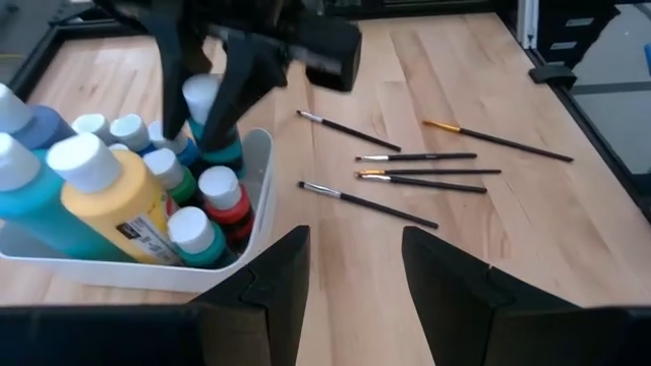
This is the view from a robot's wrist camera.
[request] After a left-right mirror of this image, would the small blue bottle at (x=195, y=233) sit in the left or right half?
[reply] Right.
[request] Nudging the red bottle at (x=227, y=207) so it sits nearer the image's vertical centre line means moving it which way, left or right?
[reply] Right.
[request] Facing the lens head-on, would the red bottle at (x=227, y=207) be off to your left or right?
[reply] Right.
